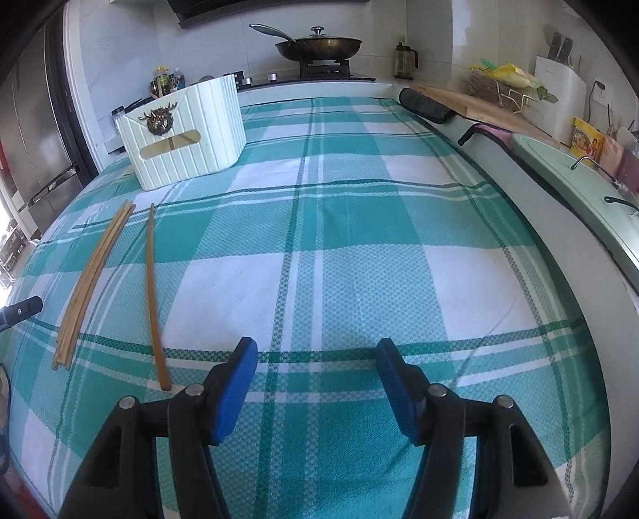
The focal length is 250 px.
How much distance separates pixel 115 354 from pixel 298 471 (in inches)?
5.63

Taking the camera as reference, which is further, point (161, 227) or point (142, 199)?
point (142, 199)

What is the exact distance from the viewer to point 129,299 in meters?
0.155

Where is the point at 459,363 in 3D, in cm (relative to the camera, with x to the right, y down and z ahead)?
(7.9, 4.8, 11.2)

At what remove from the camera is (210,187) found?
25.7cm

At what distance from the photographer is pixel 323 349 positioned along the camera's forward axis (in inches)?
5.00

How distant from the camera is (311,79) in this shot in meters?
0.589

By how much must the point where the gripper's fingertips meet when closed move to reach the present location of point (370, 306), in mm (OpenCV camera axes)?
(31, -19, 12)

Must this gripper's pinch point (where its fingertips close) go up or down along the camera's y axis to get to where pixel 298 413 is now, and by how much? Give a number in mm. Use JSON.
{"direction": "down", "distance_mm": 29}

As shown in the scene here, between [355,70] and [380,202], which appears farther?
[355,70]

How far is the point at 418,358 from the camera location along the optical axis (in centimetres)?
11.8

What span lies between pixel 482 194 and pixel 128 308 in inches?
13.66

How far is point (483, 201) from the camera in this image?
0.200 meters

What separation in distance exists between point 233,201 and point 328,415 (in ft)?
0.679

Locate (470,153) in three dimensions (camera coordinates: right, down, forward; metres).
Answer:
(0.203, -0.161, 0.244)

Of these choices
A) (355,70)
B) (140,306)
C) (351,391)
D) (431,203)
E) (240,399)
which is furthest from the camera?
(355,70)

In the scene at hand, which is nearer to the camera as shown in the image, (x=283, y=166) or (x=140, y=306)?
(x=140, y=306)

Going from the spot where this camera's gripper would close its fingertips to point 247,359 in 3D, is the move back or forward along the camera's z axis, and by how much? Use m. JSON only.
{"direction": "back", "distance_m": 0.029}

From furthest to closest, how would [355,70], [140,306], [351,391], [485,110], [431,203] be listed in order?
[355,70]
[485,110]
[431,203]
[140,306]
[351,391]

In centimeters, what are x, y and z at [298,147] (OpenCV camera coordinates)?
(-2.4, -18.2, 31.2)

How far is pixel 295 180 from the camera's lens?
24.5 centimetres

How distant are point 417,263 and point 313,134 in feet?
0.974

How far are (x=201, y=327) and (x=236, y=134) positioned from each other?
10.81 inches

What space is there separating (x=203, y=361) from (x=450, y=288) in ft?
0.522

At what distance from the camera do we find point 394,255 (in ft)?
0.540

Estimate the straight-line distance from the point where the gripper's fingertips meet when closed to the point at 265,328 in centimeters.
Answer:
3.2

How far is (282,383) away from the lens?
0.380 feet
